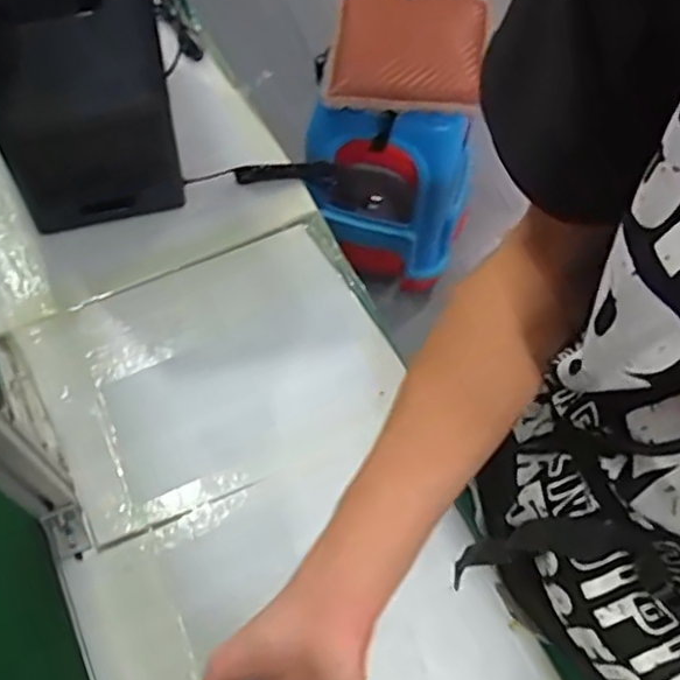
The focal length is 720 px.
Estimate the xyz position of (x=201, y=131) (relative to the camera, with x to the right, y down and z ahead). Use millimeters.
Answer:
(-201, -301, 1017)

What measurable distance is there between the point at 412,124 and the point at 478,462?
1.03 metres

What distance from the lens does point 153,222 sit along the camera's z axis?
901mm

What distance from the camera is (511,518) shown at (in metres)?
0.50

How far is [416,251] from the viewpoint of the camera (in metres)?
1.64

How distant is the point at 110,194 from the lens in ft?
2.75

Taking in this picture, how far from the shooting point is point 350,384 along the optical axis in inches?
31.96

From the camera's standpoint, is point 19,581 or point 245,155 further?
point 245,155

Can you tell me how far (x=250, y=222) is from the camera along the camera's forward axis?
94.1 centimetres

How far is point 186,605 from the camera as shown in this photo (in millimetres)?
695

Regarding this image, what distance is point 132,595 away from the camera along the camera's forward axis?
0.69m

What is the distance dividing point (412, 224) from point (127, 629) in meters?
1.12

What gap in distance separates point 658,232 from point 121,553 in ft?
1.97

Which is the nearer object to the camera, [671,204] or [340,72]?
[671,204]

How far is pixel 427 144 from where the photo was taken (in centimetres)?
141.7

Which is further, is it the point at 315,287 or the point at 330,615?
the point at 315,287

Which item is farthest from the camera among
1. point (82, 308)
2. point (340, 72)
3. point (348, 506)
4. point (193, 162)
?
point (340, 72)

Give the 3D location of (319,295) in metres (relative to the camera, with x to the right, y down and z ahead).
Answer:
(-0.028, -0.054, 0.878)

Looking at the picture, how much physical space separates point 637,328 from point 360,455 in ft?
1.66

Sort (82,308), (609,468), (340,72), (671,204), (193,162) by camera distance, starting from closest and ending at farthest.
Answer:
(671,204) → (609,468) → (82,308) → (193,162) → (340,72)

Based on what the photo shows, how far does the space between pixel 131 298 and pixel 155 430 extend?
0.615 feet

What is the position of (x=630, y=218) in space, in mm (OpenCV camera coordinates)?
(108, -46, 283)

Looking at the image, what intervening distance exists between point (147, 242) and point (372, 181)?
636 millimetres
